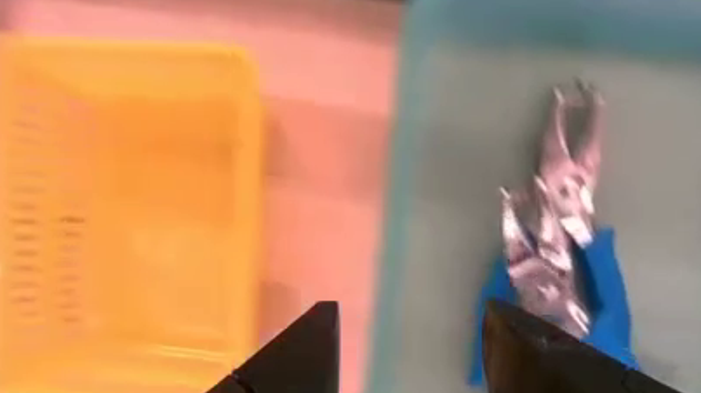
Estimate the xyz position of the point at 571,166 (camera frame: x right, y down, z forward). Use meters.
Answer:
(0.095, -0.013, 0.241)

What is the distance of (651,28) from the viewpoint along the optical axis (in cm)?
23.0

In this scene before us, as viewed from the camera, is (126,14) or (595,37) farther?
(126,14)

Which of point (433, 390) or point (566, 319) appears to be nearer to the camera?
point (566, 319)

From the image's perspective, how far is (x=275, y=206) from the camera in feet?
0.888

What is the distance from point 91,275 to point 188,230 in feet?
0.181

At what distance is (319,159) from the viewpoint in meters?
0.267

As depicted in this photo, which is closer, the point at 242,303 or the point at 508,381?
the point at 508,381

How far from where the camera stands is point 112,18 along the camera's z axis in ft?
0.931

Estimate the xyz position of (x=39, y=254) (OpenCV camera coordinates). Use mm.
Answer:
(-138, 26, 253)

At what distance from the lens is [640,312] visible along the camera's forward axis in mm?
243

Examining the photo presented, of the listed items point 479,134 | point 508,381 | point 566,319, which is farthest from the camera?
point 479,134

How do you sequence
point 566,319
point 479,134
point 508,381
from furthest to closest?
point 479,134, point 566,319, point 508,381

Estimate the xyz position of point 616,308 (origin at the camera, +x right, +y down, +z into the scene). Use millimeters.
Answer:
(111, 47, 229)

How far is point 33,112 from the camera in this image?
247 mm

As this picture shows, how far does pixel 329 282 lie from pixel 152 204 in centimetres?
9.5

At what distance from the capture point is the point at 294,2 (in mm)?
268

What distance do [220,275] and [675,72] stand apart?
8.82 inches

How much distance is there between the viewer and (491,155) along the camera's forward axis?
25.4cm

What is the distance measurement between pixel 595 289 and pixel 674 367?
0.057m

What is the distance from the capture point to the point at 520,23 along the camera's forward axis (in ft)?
0.798

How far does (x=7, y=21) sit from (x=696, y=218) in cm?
33.9

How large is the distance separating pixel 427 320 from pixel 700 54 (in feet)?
0.540
